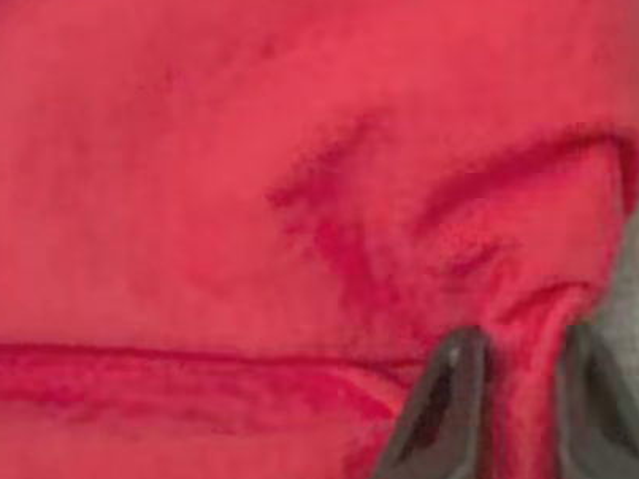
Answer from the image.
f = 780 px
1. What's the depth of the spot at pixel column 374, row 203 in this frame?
10.8 centimetres, roughly.
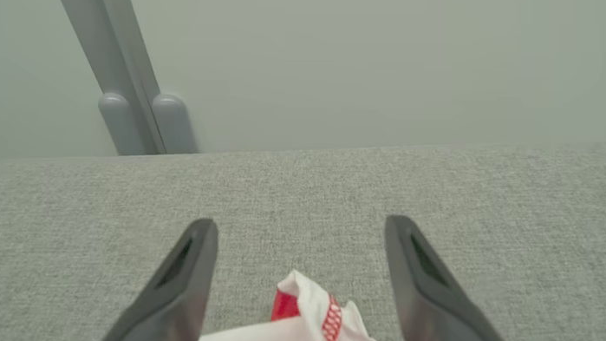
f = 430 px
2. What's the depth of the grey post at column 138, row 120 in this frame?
52.2 centimetres, roughly.
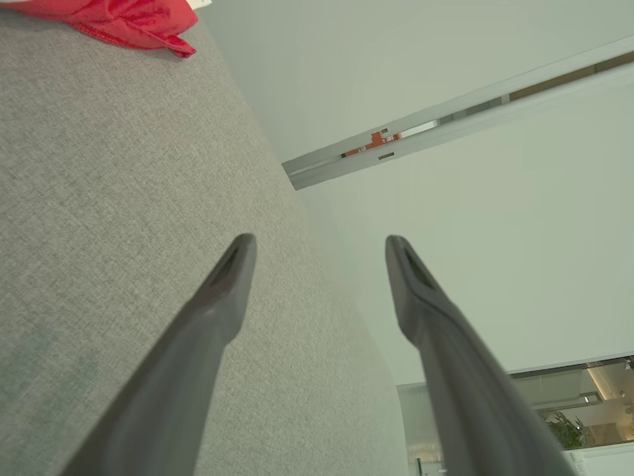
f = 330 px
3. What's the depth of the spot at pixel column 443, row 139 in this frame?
68.5 centimetres, roughly.
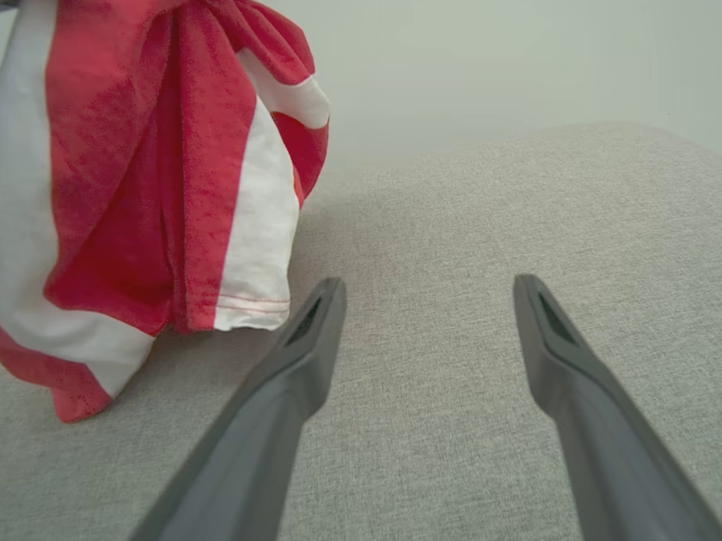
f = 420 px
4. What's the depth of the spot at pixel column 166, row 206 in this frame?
20.1 centimetres, roughly.
